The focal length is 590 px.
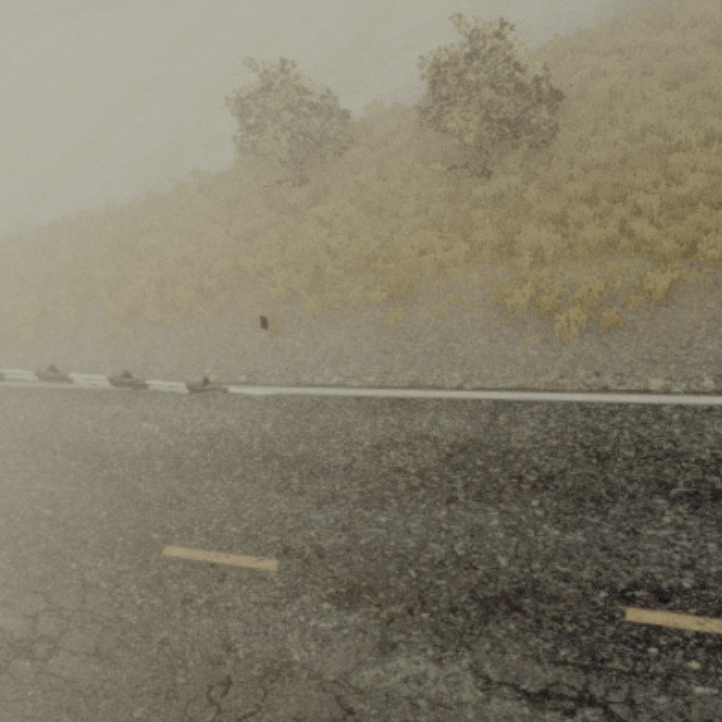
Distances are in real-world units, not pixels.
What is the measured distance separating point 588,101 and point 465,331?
28.0 ft

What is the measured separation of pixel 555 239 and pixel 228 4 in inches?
1113

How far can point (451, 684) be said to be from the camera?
7329 mm

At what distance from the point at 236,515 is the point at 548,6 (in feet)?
67.5

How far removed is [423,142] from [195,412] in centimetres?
967

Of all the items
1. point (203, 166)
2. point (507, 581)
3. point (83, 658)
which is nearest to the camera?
point (507, 581)

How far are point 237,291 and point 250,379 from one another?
3.23 meters

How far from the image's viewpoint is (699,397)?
918 centimetres

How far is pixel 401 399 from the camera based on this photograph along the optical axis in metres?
10.9

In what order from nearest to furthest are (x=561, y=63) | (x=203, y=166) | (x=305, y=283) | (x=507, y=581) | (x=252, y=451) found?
(x=507, y=581), (x=252, y=451), (x=305, y=283), (x=561, y=63), (x=203, y=166)

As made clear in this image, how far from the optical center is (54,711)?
344 inches

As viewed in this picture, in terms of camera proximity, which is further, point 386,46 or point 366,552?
point 386,46

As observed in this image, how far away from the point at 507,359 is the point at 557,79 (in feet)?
33.4

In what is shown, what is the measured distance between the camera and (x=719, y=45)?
1640 centimetres

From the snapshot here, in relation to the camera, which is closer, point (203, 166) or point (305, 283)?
point (305, 283)

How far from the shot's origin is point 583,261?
1229 centimetres

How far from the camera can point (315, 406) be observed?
11.4 metres

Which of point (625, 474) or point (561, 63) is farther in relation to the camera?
point (561, 63)

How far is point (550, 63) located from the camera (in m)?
17.8

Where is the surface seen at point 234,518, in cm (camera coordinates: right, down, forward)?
(-218, 277, 1007)

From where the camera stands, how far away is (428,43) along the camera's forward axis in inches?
877

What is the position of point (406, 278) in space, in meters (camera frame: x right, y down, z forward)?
(1.06, -1.80, 13.36)

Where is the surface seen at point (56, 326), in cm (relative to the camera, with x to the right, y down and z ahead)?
(-815, -86, 1627)
